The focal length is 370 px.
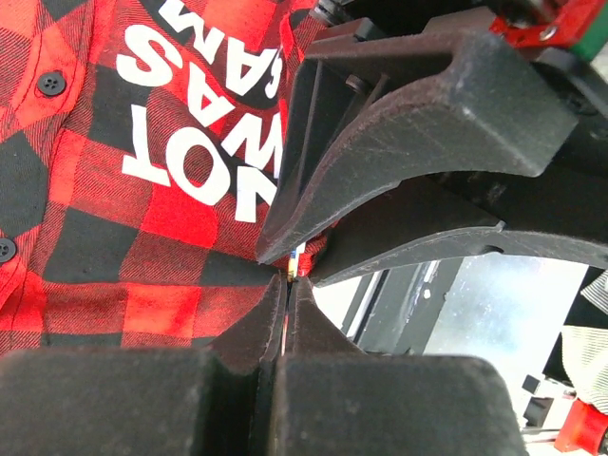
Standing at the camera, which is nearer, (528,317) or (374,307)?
(374,307)

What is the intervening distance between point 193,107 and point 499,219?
176mm

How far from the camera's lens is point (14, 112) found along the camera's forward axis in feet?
0.60

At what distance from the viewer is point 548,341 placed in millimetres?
736

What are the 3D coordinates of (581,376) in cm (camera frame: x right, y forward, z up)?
(60.2, 80.5, -31.5)

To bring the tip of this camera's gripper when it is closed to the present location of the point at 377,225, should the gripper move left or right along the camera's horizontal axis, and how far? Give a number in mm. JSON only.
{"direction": "right", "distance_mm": 33}

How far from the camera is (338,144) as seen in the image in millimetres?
88

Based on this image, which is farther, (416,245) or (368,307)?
(368,307)

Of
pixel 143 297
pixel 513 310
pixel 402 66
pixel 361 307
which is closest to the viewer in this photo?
pixel 402 66

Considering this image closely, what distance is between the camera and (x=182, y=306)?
0.677ft

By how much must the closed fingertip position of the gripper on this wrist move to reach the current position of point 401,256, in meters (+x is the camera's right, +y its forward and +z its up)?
(0.039, -0.022, 0.011)

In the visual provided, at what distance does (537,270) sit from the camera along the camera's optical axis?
2.034 feet

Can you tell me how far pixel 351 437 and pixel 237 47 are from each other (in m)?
0.24

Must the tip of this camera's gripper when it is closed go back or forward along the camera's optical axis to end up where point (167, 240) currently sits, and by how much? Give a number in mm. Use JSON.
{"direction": "forward", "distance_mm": 52}

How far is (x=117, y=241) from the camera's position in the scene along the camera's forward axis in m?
0.19

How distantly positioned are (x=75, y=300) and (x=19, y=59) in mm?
123

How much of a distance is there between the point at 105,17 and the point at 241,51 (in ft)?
0.25

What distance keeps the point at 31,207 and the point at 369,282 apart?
0.30 metres

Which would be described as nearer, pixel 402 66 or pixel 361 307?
pixel 402 66

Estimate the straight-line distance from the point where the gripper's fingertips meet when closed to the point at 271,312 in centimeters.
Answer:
5.0

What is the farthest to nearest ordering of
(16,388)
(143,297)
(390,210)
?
(143,297), (390,210), (16,388)

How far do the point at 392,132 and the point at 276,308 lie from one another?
57 millimetres

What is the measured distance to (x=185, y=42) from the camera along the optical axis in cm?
21.4

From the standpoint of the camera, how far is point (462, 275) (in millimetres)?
490

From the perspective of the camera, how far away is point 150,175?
19.9 cm

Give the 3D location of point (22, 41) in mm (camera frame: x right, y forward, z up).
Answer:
(-139, 180, 93)

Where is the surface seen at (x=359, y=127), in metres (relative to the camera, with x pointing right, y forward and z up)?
(0.011, 0.076, 0.021)
